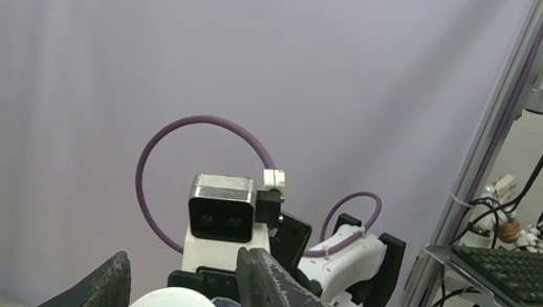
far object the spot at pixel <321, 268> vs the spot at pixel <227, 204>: spot at pixel <321, 268>
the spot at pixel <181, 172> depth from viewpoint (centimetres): 78
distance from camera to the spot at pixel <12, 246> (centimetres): 82
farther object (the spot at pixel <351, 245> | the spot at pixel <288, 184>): spot at pixel <288, 184>
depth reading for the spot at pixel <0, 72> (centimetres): 74
